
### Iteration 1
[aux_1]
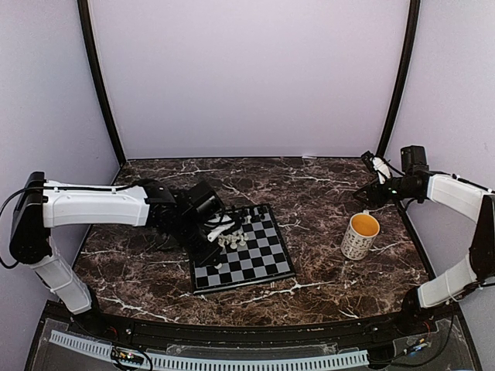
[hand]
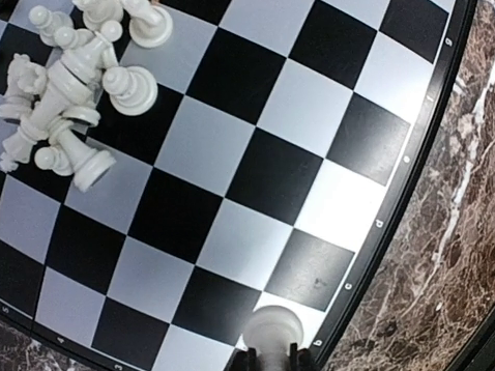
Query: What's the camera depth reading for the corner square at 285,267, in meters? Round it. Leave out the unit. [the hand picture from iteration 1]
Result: 0.15

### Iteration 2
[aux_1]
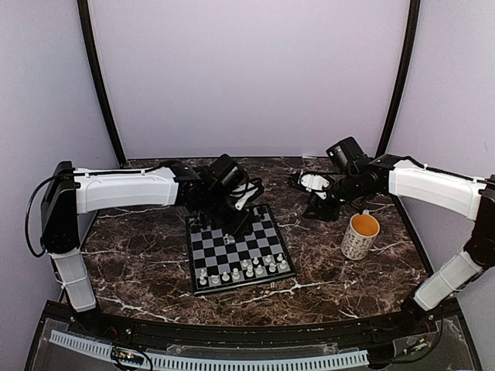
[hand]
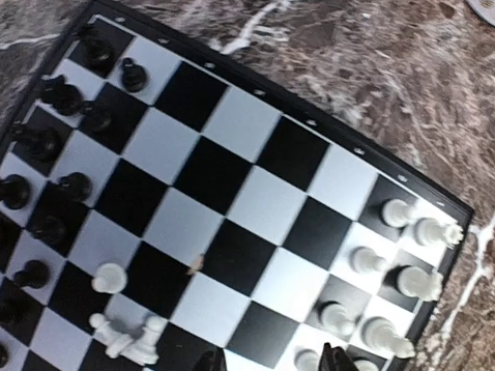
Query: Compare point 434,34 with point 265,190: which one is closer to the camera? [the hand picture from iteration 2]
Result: point 265,190
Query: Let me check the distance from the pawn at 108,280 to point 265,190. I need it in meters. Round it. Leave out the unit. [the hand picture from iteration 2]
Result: 0.09
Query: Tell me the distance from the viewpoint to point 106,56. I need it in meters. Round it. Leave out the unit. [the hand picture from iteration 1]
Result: 0.12
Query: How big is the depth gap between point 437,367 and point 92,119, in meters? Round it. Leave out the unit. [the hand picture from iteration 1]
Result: 0.06
